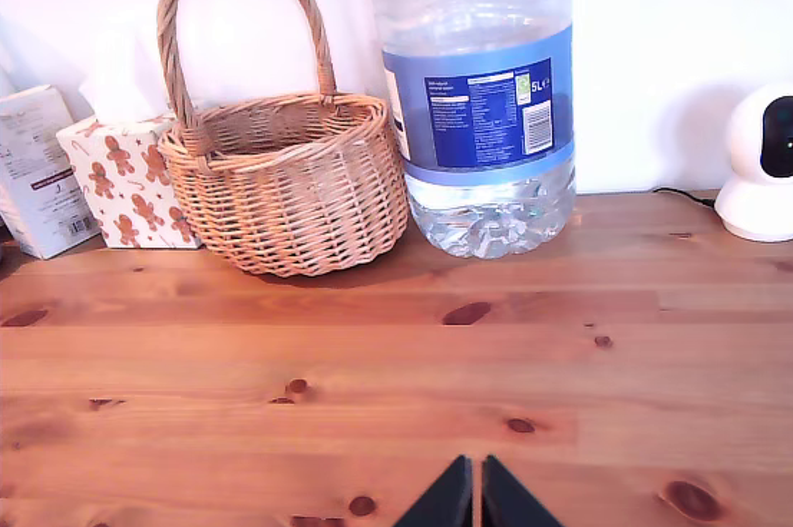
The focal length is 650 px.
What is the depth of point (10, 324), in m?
0.59
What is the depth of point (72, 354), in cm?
53.5
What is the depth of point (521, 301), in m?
0.52
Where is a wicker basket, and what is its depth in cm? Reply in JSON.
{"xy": [288, 182], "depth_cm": 51.9}
